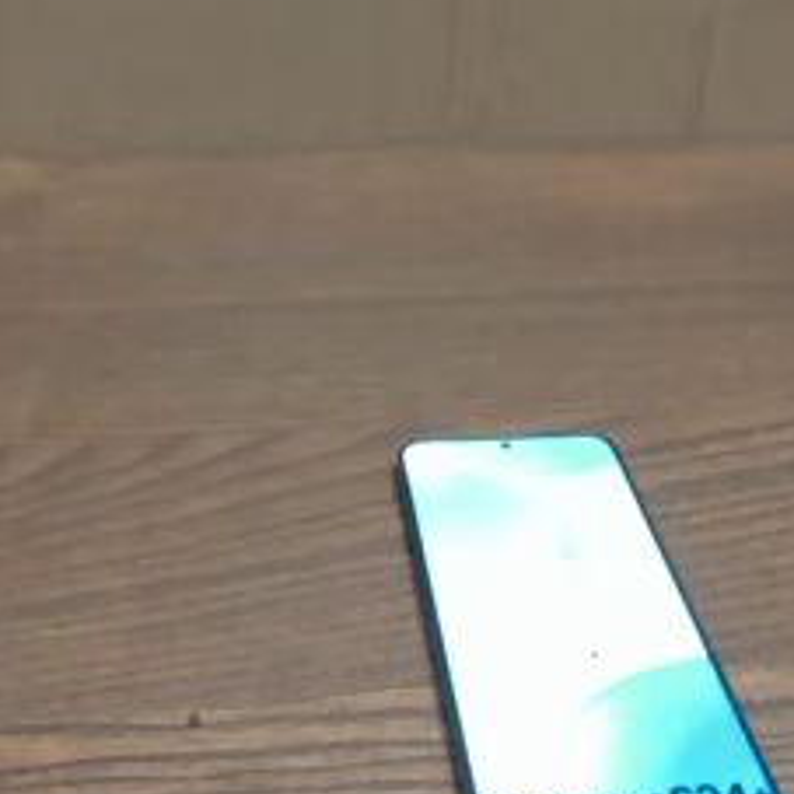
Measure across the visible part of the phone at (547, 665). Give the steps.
Real size ≈ 7.6 cm
Endpoints: (441, 688), (701, 632)
Size in pixels = √((701 − 441)² + (688 − 632)²) = 266 px
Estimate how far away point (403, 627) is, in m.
0.33
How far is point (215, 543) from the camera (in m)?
0.35
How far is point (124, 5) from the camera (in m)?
0.58
